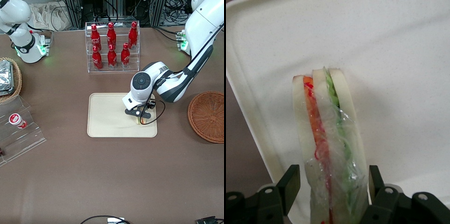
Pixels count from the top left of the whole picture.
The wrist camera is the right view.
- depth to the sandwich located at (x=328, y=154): 14.0 cm
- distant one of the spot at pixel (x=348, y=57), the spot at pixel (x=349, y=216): the spot at pixel (x=348, y=57)
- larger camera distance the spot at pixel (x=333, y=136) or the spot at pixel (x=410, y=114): the spot at pixel (x=410, y=114)
